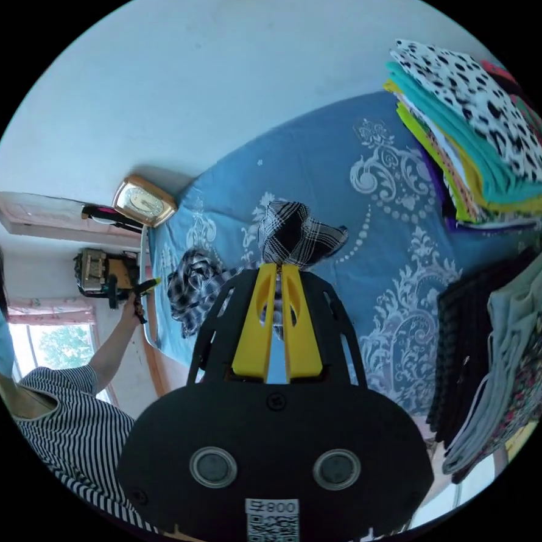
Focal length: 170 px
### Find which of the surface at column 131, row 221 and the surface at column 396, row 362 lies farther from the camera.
the surface at column 131, row 221

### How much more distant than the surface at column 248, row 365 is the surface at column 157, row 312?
79.9cm

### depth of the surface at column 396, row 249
27.7cm

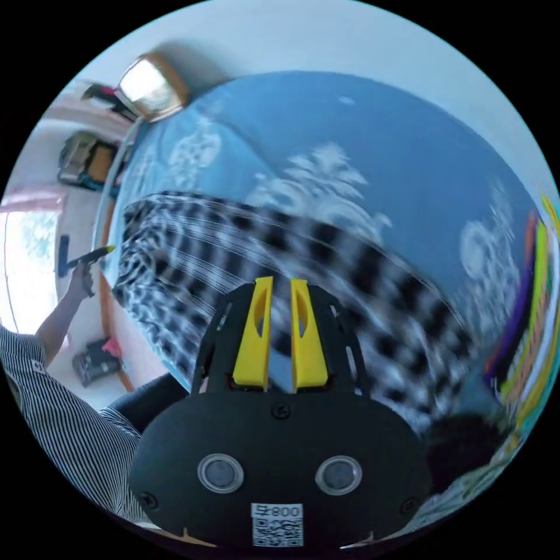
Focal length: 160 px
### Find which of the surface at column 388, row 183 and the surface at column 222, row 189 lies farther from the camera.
the surface at column 222, row 189

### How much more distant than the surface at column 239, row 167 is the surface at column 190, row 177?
4.9cm

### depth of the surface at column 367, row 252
21.6cm

